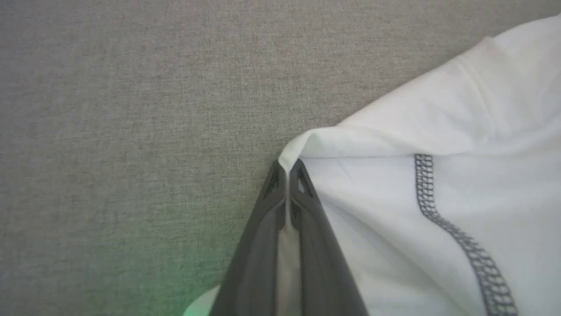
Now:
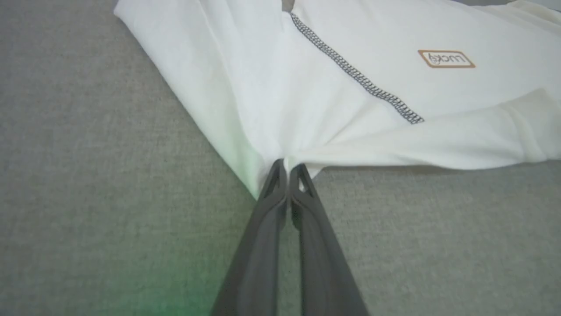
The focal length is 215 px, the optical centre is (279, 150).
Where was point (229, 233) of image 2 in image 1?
[194, 162]
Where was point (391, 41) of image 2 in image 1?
out of view
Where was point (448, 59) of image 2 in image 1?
out of view
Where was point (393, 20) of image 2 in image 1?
out of view
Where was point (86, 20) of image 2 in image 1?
out of view
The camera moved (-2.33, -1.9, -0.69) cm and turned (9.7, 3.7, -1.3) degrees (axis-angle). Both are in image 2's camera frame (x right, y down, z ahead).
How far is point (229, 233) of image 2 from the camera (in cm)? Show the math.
Match in image 1: (194, 162)
Lens distortion: small
Without the rotation = (194, 162) rotated by (-9.7, -3.7, 1.3) degrees = (175, 198)
Disparity in x = 175 - 229 = -54 px
Pixels from centre = 175 - 279 = -104 px
Depth = (focal length × move right - pixels from centre × move ahead) / disparity = (215 × (-2.33) - (-104) × (-0.69)) / (-54) = (-500.95 - 71.76) / (-54) = -572.71 / (-54) = 10.6 cm
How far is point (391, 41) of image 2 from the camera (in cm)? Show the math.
Match in image 1: out of view, so can't triangulate
Depth by eye ≈ 18.8 cm
